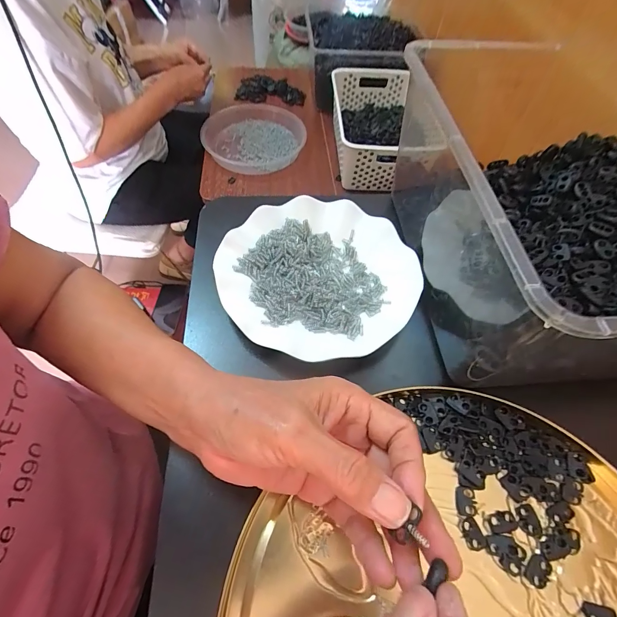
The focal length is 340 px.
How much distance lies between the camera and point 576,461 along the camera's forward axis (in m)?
0.254

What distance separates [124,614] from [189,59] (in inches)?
39.92

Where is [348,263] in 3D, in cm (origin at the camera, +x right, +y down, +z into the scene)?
(4.1, -4.6, 34.5)

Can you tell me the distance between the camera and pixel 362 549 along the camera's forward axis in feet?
0.569

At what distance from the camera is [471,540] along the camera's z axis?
0.737ft

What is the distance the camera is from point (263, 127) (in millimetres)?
831

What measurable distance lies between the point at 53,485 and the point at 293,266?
0.239m

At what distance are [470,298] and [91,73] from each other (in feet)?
2.751

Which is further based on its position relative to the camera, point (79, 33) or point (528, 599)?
point (79, 33)

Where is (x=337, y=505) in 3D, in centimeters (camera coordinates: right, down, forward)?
(1.6, 11.3, 19.2)

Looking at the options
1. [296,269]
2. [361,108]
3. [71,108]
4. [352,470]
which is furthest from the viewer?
[361,108]

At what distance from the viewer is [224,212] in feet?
1.239

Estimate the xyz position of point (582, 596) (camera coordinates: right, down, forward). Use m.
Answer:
(0.172, 0.181, 0.214)

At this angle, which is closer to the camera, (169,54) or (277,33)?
(169,54)

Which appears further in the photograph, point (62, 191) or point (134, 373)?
point (62, 191)

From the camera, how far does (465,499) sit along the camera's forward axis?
237 mm

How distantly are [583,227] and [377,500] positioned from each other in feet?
1.127

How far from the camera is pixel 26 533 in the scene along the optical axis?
0.192 metres

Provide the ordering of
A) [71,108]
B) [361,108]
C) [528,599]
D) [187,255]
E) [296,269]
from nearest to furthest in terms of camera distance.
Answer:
1. [528,599]
2. [296,269]
3. [71,108]
4. [361,108]
5. [187,255]

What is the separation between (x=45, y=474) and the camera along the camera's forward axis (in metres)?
0.208

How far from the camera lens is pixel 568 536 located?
0.228 meters

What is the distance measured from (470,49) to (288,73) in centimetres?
96.6

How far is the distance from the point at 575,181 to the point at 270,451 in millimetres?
414
